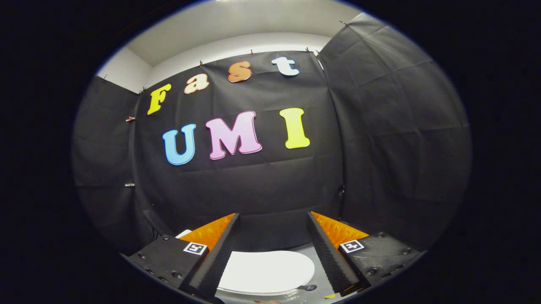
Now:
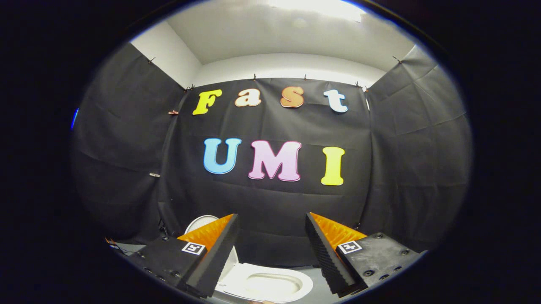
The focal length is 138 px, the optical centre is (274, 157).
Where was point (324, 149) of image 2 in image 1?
[281, 112]
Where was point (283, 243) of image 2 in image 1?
[268, 221]
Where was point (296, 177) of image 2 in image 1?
[258, 146]
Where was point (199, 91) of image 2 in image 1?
[150, 91]
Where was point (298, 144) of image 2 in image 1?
[252, 113]
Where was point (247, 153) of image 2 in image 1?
[203, 135]
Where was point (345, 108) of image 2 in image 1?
[297, 71]
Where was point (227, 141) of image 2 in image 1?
[183, 129]
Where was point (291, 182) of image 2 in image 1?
[254, 153]
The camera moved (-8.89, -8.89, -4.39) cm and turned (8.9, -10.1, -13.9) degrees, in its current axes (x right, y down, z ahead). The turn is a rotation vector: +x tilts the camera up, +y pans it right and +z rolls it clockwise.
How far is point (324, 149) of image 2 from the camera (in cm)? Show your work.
Same point in image 1: (281, 112)
Lens distortion: too large to triangulate
Estimated depth ≈ 90.4 cm
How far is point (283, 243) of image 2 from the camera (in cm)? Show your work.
Same point in image 1: (268, 221)
Lens distortion: too large to triangulate
Estimated depth ≈ 77.1 cm
